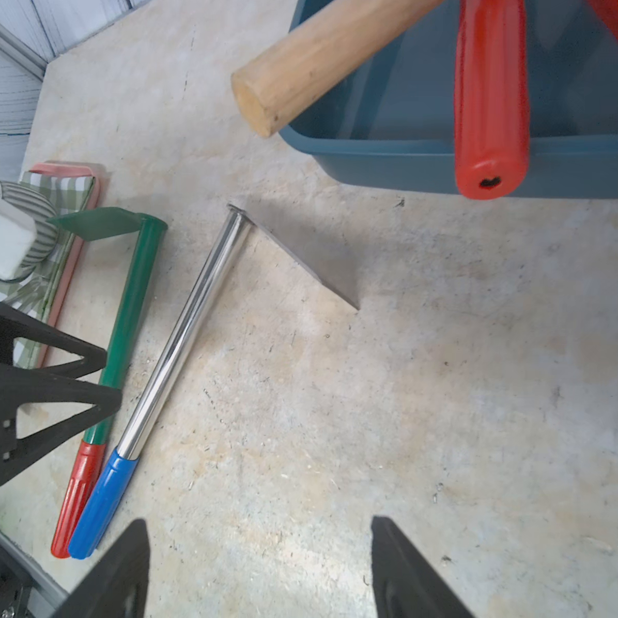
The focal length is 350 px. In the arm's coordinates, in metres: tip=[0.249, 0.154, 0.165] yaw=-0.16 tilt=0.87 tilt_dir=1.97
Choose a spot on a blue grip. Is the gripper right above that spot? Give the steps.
Blue grip: at (116, 474)
Where the gripper would land: (392, 464)
Gap right in the image ≈ -0.245 m
Gap up in the image ≈ -0.023 m
Image right, in the arm's axes = (cos(yaw), sin(yaw)) = (cos(-0.16), sin(-0.16)) = (0.987, -0.159)
Image up, in the arm's axes = (-sin(yaw), cos(yaw)) = (0.159, 0.987)
Move = gap right · image right + gap up · image up = -0.245 · (0.987, -0.159) + (-0.023) · (0.159, 0.987) = (-0.245, 0.016) m
Target = tip + move = (0.249, 0.154) + (-0.245, 0.016) = (0.004, 0.170) m
Distance to move = √((-0.245)² + 0.016²) = 0.246 m
Lined up (within 0.02 m)? 0.246 ≥ 0.02, so no
